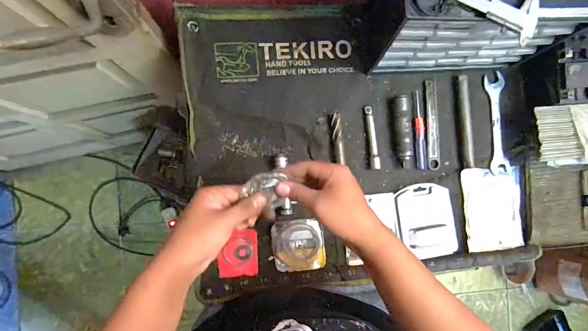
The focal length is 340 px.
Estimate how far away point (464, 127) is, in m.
0.651
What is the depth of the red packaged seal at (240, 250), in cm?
60.5
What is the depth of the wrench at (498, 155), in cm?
67.9
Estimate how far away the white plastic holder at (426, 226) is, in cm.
65.0
